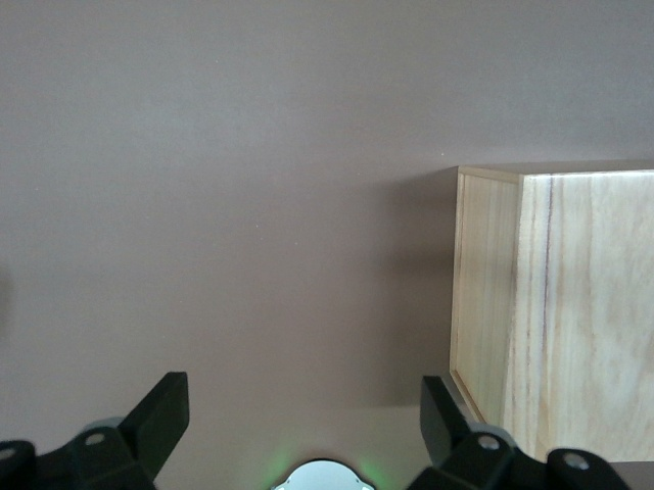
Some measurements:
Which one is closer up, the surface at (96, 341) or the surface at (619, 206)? surface at (619, 206)
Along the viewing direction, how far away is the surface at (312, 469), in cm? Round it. 70
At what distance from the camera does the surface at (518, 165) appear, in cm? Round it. 55
